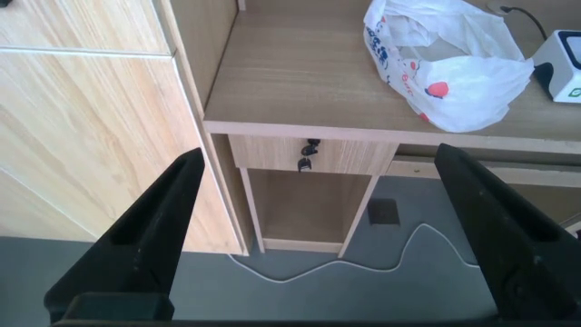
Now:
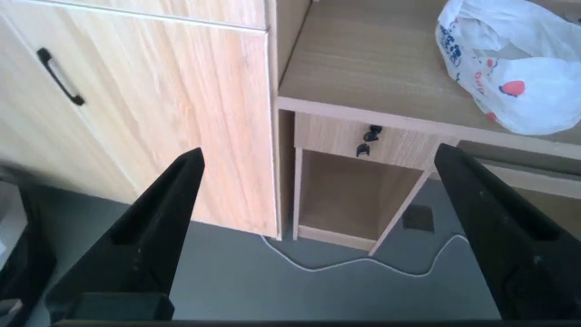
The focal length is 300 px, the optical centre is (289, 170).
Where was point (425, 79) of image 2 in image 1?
[357, 84]
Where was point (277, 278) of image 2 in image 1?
[248, 295]
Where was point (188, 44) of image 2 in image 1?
[90, 76]
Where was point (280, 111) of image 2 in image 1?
[213, 135]
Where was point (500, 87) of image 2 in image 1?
[426, 89]
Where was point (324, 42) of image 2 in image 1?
[252, 54]
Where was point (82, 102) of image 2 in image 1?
out of view
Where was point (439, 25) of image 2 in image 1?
[366, 27]
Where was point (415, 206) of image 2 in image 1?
[381, 200]
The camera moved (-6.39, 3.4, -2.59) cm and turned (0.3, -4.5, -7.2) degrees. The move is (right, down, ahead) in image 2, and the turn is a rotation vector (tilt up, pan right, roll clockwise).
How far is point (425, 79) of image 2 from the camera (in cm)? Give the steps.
In image 1: (357, 84)
Lens distortion: small
Corrected for the turn = (357, 84) rotated by (-0.3, 4.5, 7.2) degrees = (393, 95)
Shift in x = 393 − 425 = -32 px
Pixels from centre = 393 − 289 = 104 px
Depth = (focal length × move right − pixels from centre × move ahead) ÷ shift = (300 × (-6.39) − 104 × (-2.59)) ÷ (-32) = (-1917 − (-269.36)) ÷ (-32) = -1647.64 ÷ (-32) = 51.5 cm
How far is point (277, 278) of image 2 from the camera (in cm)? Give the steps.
In image 1: (248, 295)
Lens distortion: small
Corrected for the turn = (248, 295) rotated by (-0.3, 4.5, 7.2) degrees = (256, 291)
Shift in x = 256 − 277 = -21 px
Pixels from centre = 256 − 289 = -33 px
Depth = (focal length × move right − pixels from centre × move ahead) ÷ shift = (300 × (-6.39) − (-33) × (-2.59)) ÷ (-21) = (-1917 − 85.47) ÷ (-21) = -2002.47 ÷ (-21) = 95.4 cm
